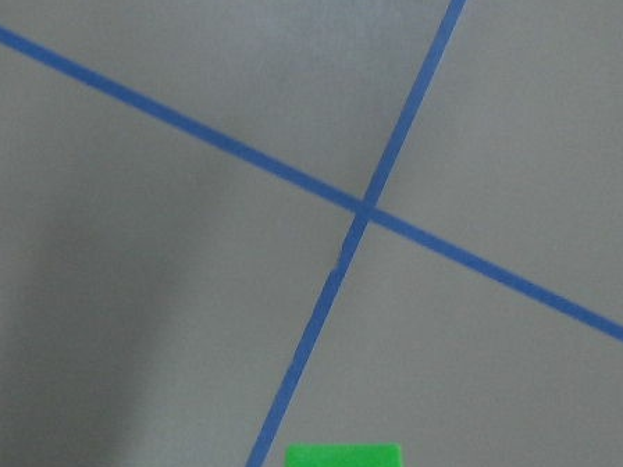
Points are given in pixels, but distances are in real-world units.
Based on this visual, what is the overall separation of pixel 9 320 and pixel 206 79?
19.8cm

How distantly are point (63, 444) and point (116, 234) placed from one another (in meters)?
0.132

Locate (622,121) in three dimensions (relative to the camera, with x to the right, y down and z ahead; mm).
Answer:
(228, -82, 475)

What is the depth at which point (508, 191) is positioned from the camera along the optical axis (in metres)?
0.457

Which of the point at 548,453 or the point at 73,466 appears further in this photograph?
the point at 548,453

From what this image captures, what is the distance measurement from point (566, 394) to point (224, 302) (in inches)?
9.63

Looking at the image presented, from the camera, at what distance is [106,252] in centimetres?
41.0

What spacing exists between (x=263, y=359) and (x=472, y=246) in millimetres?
162

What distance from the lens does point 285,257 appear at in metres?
0.429

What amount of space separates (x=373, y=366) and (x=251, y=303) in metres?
0.092

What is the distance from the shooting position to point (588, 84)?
0.472 meters

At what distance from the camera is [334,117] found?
0.439 metres

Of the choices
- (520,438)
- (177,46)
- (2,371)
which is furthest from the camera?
(520,438)

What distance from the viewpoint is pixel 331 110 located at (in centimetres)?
43.9

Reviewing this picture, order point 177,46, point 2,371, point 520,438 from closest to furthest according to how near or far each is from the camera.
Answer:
1. point 2,371
2. point 177,46
3. point 520,438

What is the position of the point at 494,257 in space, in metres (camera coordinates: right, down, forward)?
(0.127, 0.017, 0.453)

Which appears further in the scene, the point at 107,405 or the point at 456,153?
the point at 456,153

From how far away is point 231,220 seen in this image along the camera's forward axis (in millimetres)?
424

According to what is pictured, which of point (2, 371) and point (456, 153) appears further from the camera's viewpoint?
point (456, 153)

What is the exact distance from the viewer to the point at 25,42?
1.336 ft

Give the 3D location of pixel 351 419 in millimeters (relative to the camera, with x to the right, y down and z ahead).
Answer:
(26, 121, 432)

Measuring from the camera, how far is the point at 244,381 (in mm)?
421

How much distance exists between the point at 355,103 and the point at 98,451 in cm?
28.0
